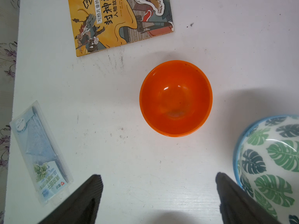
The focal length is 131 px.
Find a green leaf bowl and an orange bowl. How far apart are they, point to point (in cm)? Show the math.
Green leaf bowl: pixel (292, 164), depth ≈ 19.0 cm
Orange bowl: pixel (175, 98), depth ≈ 24.7 cm
Offset in the image plane ≈ 18.7 cm
Depth offset = 24.7 − 19.0 = 5.7 cm
Straight-line distance = √(offset in the image plane² + depth offset²) = √(18.7² + 5.7²) = 19.5 cm
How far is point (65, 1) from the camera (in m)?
0.33
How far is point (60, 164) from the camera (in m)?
0.28
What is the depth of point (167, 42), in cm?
27.2
